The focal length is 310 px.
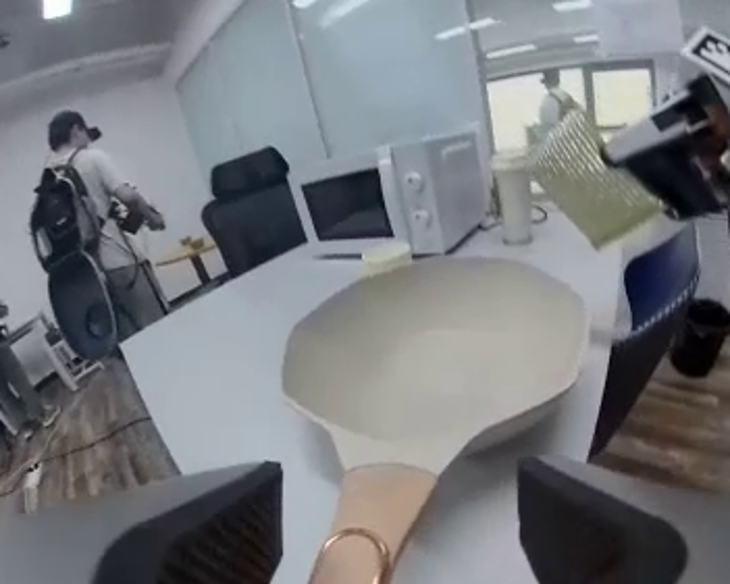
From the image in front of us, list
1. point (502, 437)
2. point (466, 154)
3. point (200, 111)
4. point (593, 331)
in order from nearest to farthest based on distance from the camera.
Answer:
point (502, 437) < point (593, 331) < point (466, 154) < point (200, 111)

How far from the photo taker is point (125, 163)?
2.744 m

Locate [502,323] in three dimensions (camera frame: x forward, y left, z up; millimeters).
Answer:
(366, -171, -38)

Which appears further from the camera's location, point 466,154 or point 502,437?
point 466,154

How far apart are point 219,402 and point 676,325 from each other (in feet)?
2.119

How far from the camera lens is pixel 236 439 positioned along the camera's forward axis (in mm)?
344

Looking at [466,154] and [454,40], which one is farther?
[454,40]

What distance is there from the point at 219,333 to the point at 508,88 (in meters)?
1.453

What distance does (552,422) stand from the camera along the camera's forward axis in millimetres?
253

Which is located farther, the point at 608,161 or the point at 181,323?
the point at 181,323

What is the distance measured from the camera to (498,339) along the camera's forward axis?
360 millimetres

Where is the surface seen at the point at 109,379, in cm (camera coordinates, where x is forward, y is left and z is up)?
(220.4, 216.4, -69.6)

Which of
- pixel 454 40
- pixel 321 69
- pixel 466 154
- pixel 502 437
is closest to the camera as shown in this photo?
pixel 502 437

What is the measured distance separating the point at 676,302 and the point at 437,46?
4.970ft

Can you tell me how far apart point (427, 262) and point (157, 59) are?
13.253 feet

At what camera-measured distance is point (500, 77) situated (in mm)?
1164

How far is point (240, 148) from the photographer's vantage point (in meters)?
2.603

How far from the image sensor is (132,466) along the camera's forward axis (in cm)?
130.6

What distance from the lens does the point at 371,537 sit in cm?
11.7

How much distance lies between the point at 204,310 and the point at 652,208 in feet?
2.950

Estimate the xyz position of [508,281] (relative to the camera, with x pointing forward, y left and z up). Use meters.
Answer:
(0.366, -0.178, 0.014)

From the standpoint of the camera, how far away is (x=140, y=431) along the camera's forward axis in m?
1.550

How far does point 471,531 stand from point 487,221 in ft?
2.706
